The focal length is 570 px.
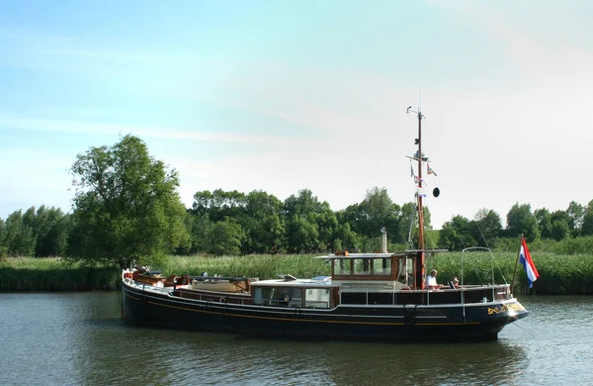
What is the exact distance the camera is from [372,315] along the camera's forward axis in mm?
22641

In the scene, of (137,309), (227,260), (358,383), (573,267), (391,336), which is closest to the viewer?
(358,383)

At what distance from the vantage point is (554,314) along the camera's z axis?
28344 millimetres

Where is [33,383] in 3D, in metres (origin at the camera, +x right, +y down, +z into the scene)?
(-8.07, 5.83, 17.38)

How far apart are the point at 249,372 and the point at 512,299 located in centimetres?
1105

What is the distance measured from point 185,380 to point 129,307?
11.7 metres

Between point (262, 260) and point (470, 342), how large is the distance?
17.0 m

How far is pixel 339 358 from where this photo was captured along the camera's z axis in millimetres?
20188

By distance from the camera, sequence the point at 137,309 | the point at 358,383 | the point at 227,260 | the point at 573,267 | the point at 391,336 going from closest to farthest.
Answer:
the point at 358,383
the point at 391,336
the point at 137,309
the point at 573,267
the point at 227,260

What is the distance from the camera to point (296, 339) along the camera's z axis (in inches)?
928

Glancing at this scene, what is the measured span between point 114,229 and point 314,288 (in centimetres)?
2918

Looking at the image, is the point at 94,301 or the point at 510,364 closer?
the point at 510,364

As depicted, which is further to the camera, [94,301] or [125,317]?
[94,301]

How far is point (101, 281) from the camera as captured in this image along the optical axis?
48125 millimetres

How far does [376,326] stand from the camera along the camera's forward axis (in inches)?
890

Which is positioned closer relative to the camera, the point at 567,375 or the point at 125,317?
the point at 567,375

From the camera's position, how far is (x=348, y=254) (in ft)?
77.4

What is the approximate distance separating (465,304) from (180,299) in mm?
12661

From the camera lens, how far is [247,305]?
24.6 metres

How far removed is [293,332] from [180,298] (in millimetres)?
5837

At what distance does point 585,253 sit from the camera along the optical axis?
43781 mm

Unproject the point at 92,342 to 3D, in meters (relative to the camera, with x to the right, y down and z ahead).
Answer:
(-8.47, 6.21, 23.52)

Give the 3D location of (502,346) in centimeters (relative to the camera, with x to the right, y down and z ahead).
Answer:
(787, 587, 2166)
